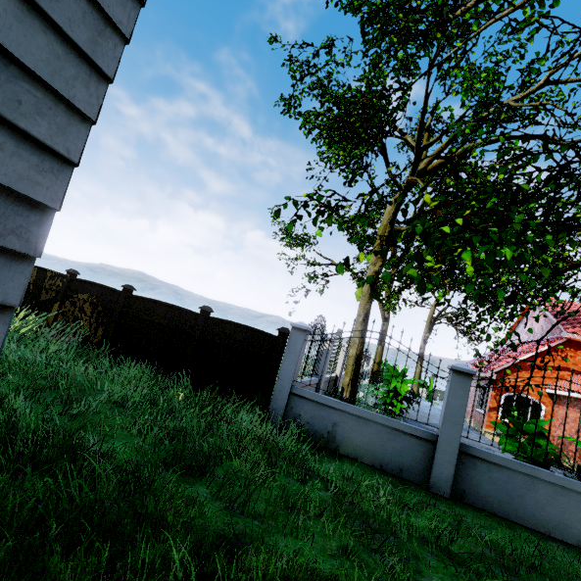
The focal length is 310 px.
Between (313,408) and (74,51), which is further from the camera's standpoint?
(313,408)

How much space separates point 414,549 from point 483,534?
164 cm

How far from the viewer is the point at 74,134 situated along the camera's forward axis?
158 cm

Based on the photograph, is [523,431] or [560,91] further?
[560,91]

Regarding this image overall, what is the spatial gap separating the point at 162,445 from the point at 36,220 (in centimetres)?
386

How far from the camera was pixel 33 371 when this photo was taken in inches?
238

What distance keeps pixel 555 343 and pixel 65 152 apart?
21.5 metres

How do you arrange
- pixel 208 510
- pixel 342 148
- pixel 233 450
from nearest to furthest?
pixel 208 510
pixel 233 450
pixel 342 148

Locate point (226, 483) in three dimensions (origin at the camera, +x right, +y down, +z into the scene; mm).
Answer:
(-779, 2386, 3882)

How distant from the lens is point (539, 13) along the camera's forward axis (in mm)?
5300

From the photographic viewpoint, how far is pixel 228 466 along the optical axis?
433 centimetres

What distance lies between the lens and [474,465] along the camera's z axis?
5.49 m

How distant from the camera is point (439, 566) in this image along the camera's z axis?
132 inches

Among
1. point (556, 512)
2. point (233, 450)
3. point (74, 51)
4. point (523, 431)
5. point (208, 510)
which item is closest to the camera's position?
point (74, 51)

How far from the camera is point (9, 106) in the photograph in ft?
4.36

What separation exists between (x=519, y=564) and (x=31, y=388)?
23.4 feet

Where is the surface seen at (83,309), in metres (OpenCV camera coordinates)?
(-5.89, 0.54, 9.12)

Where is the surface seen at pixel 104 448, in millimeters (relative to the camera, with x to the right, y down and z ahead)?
(-2298, 1957, 3934)

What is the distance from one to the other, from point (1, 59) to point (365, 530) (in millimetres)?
4619

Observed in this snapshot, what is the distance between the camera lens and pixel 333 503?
4113mm

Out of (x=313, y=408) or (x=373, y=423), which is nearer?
(x=373, y=423)

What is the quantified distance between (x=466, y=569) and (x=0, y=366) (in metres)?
7.57

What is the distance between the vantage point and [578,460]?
13.2 m
